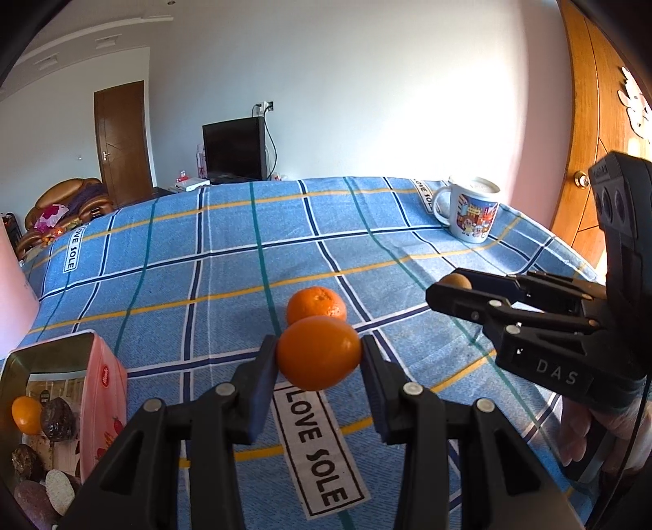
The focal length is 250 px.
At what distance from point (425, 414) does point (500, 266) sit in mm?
339

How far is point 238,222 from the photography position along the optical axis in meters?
0.318

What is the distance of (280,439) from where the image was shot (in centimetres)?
12.7

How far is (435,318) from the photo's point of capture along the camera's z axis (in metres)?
0.213

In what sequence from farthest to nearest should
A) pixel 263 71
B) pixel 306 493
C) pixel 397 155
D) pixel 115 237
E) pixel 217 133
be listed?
pixel 217 133
pixel 263 71
pixel 397 155
pixel 115 237
pixel 306 493

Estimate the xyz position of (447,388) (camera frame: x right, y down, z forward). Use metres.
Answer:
(0.094, 0.081, 0.153)

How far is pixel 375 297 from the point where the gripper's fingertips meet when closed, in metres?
0.122

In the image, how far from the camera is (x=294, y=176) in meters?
1.525

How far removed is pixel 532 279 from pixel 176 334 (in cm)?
28.0

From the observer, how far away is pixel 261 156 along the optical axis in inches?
54.52

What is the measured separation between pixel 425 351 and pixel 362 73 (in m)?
1.306

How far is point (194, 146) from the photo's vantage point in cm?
213.8

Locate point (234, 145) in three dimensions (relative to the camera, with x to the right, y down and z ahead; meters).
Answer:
(-0.585, -0.924, 1.477)

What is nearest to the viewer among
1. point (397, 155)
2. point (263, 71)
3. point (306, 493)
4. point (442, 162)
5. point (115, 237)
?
point (306, 493)

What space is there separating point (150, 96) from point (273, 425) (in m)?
4.560

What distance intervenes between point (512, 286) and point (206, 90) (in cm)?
258.7

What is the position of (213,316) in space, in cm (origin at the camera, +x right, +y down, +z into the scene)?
(-9.5, 3.4, 20.9)

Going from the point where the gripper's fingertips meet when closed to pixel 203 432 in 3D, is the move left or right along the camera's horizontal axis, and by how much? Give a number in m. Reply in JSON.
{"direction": "left", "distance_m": 0.031}

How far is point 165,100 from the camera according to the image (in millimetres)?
2175

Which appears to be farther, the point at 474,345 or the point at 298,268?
the point at 298,268

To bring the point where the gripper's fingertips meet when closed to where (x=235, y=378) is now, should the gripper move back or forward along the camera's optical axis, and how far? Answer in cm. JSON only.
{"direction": "back", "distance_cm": 4.8}

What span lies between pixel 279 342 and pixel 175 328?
14.2 centimetres

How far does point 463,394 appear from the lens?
147 millimetres

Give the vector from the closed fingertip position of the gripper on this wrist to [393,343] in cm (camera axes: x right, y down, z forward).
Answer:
(6.1, 1.7, 6.1)

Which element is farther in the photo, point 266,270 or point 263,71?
point 263,71

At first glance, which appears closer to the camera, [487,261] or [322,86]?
[487,261]

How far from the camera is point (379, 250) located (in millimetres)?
308
